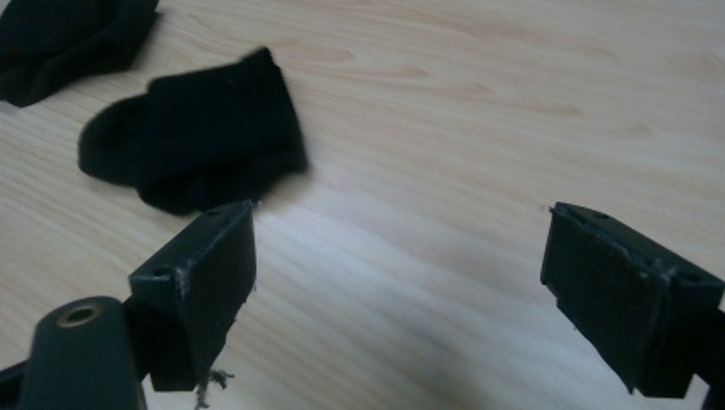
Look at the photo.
Which one is less deep in the scene, point (151, 245) or point (602, 337)? Reply in plain English.
=> That's point (602, 337).
Is point (62, 158) more distant from the camera than 0.28 m?
=> no
I'd like to know which is nearer the camera: point (695, 24) or point (241, 89). Reply in plain English.
=> It looks like point (241, 89) is nearer.
How far off is point (151, 245) from point (241, 89)? Reply in plain English.
=> The distance is about 0.089 m.
How much more distant from the viewpoint is point (370, 19) than point (580, 381)? Reply in plain English.
=> Just about 0.133 m.
Tell me how far it is between point (62, 158) and point (370, 19). Reply in plain English.
=> About 0.206 m.
